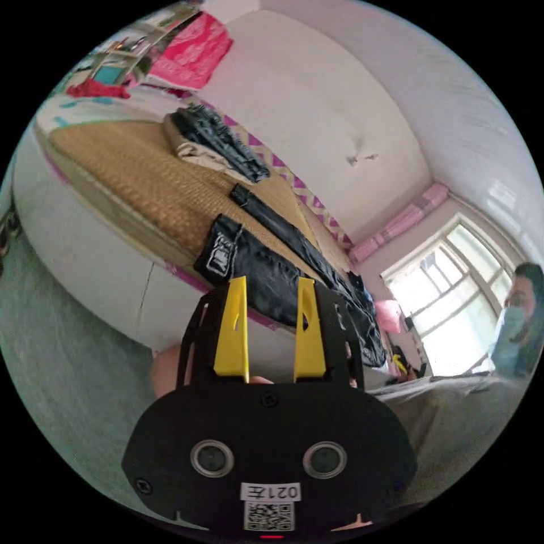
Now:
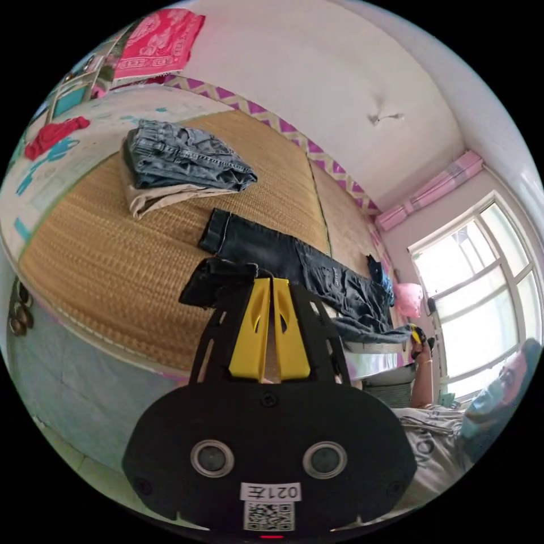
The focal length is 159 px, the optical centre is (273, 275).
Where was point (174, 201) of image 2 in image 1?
[208, 165]
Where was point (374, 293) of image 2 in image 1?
[359, 299]
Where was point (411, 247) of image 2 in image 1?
[383, 274]
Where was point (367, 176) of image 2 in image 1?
[343, 212]
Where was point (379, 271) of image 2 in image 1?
[360, 283]
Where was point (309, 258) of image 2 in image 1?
[307, 245]
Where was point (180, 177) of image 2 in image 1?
[219, 149]
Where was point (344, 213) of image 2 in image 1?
[324, 237]
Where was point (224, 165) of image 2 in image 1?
[250, 155]
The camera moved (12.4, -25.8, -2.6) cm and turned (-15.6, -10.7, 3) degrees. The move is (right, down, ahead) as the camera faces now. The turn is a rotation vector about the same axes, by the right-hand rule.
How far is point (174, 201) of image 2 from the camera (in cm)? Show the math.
Match in image 1: (208, 165)
Lens distortion: too large to triangulate
Estimated depth ≈ 39.0 cm
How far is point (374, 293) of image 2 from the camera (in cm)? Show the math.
Match in image 1: (359, 299)
Lens distortion: too large to triangulate
Estimated depth ≈ 92.3 cm
